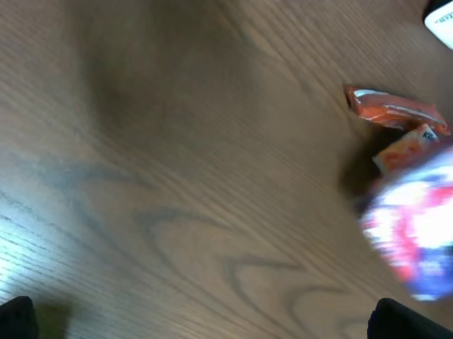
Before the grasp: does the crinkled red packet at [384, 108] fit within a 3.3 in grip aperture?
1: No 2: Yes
2
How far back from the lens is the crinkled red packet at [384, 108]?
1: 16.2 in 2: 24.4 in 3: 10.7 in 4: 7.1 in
1
